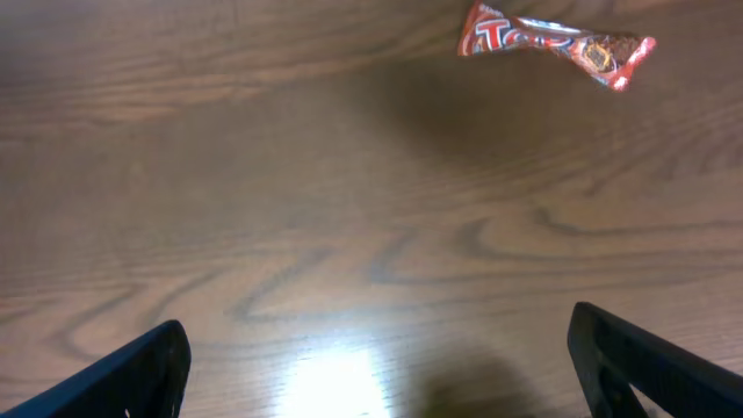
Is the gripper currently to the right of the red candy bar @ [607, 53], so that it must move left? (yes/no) no
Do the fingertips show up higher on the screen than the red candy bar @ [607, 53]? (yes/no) no
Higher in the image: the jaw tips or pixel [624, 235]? pixel [624, 235]
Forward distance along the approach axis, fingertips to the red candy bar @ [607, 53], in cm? 31.5cm
